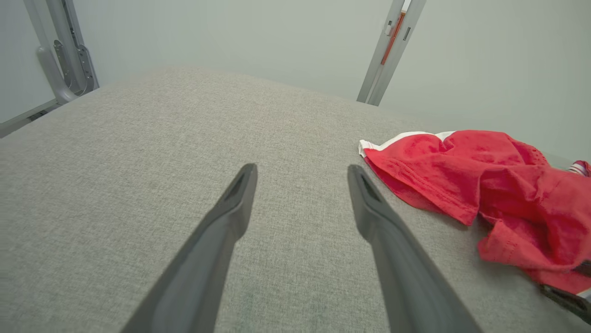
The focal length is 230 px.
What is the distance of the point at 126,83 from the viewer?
13.84 inches

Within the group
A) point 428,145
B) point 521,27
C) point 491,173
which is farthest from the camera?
point 521,27

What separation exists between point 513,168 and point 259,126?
275mm

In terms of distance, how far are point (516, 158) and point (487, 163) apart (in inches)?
4.17

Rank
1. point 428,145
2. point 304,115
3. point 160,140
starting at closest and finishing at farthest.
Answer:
point 160,140
point 428,145
point 304,115

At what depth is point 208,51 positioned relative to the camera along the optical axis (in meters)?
0.74

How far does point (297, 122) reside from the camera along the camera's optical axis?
0.32 metres

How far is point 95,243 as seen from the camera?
0.519 feet

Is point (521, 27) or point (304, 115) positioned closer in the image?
point (304, 115)

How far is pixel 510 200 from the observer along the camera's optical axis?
0.700ft

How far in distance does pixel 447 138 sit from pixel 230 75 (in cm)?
38.6

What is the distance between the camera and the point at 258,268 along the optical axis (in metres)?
0.17

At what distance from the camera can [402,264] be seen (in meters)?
0.06

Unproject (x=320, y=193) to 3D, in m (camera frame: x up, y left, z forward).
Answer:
(-0.035, -0.024, 0.228)

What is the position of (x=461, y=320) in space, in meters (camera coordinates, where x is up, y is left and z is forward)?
(-0.037, -0.037, 0.049)

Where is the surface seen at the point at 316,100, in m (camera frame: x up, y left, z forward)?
(0.104, -0.037, 0.408)

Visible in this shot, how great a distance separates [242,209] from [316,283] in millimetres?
119

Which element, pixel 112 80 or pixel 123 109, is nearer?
pixel 123 109

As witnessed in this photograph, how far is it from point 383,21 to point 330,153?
55.9 cm

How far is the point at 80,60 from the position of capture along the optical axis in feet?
2.58

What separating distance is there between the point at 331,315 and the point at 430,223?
13.8 centimetres

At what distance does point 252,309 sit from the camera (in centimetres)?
14.9

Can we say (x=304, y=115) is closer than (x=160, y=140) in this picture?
No
